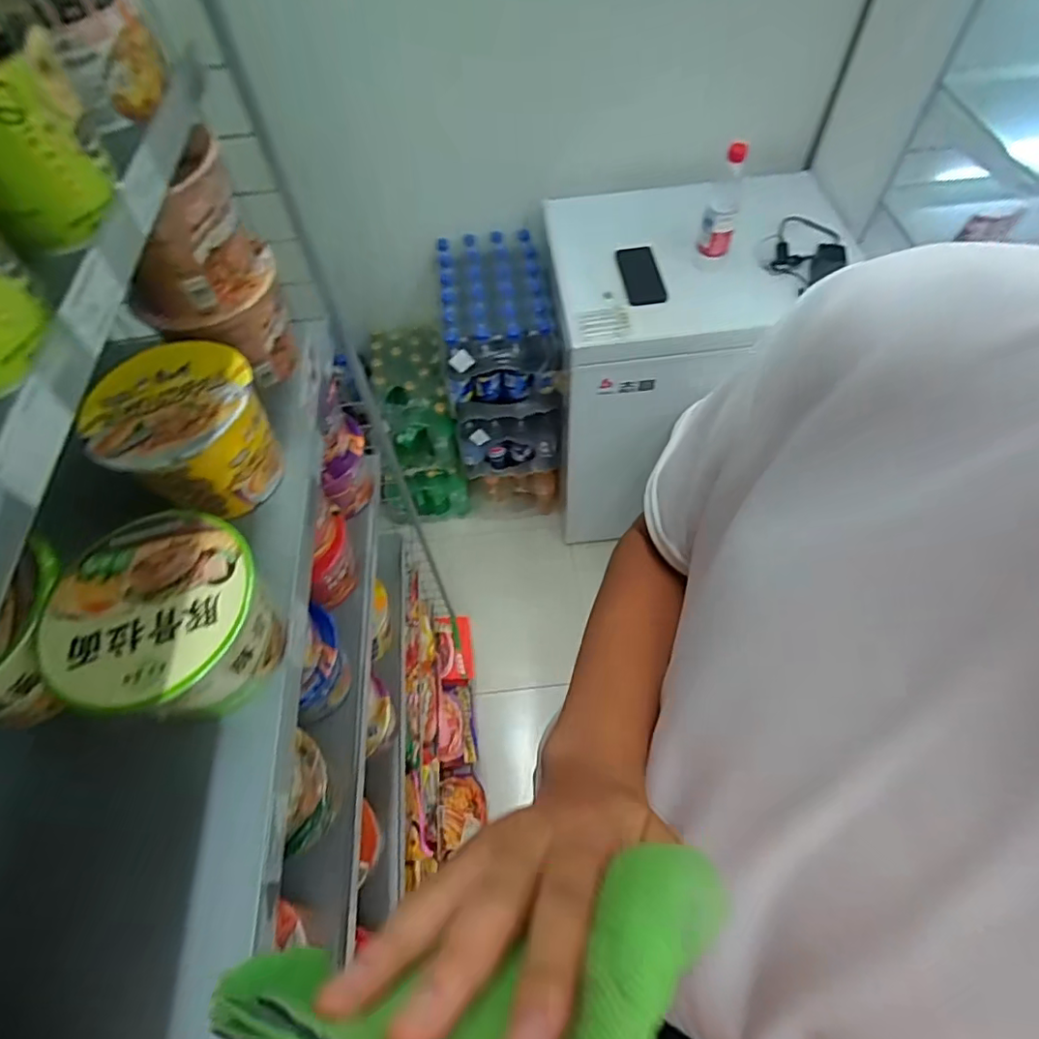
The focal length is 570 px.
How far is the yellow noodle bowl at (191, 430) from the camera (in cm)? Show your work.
Edges: (77, 431), (274, 431)
Actual span ~ 17.5 cm
Span in pixels = 274 - 77 = 197 px
Depth = focal length * actual span / span in pixels = 570 * 17.5 / 197 = 50.6 cm
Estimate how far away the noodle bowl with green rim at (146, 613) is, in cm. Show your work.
Edges: (36, 635), (286, 635)
Actual span ~ 18.2 cm
Span in pixels = 286 - 36 = 250 px
Depth = focal length * actual span / span in pixels = 570 * 18.2 / 250 = 41.5 cm
